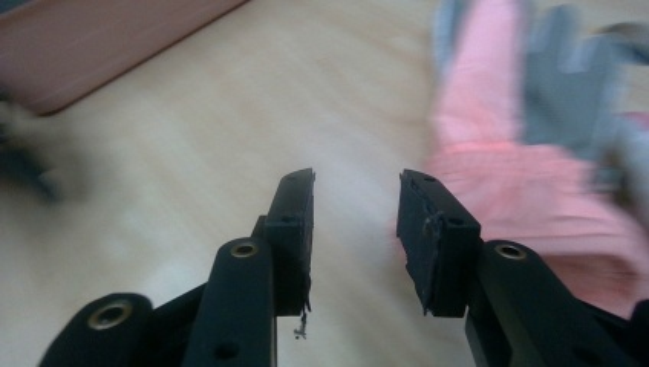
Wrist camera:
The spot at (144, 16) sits 258 millimeters from the camera.
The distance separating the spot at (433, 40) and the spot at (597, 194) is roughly 163 millimeters.
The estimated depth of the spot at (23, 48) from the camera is 219 millimeters.
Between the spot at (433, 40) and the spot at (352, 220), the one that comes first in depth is the spot at (352, 220).
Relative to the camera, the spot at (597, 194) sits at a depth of 160 millimeters.
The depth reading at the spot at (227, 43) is 286 millimeters.
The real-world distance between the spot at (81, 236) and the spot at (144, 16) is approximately 173 millimeters.
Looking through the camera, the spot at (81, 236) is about 200 millimeters away.
